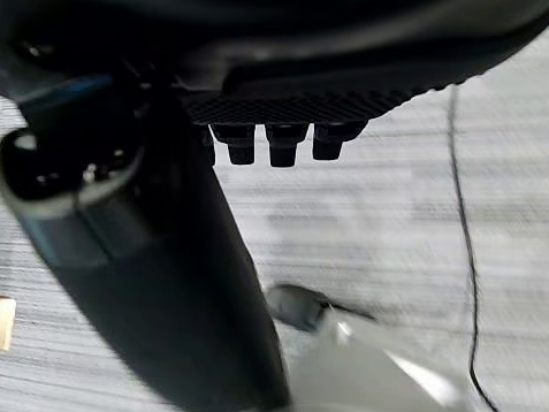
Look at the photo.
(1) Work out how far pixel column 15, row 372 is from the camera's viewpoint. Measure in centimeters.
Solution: 70.5 cm
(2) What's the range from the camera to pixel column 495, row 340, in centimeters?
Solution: 54.4 cm
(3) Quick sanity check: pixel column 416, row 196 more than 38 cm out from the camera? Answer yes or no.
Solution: Yes
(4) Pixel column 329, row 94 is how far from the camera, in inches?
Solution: 2.7 in
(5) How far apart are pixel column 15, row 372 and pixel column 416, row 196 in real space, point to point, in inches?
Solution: 35.1 in
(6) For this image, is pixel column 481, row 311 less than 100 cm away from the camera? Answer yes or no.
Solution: Yes
